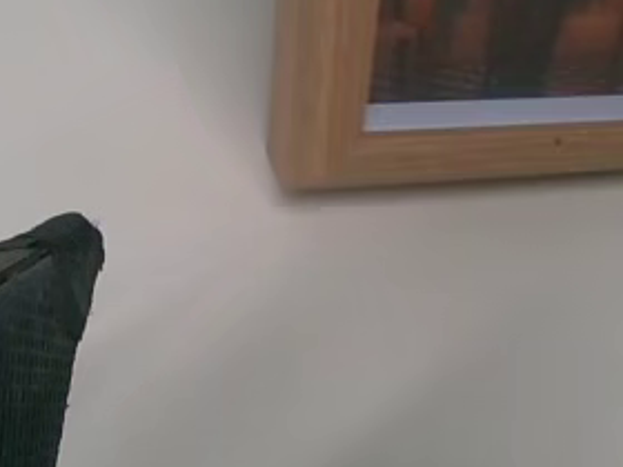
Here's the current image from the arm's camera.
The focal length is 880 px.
Let me know the depth of the spot at (539,121).
1) 43.9 centimetres 2) 189.6 centimetres 3) 21.1 centimetres 4) 91.2 centimetres

3

Need the camera-distance difference: the spot at (212,159) minus the spot at (334,439).
1) 4.5 centimetres 2) 0.7 centimetres 3) 1.2 centimetres 4) 2.4 centimetres

1

I want to know how far the spot at (604,50) is from the camera.
1) 35.9 centimetres 2) 21.3 centimetres

2

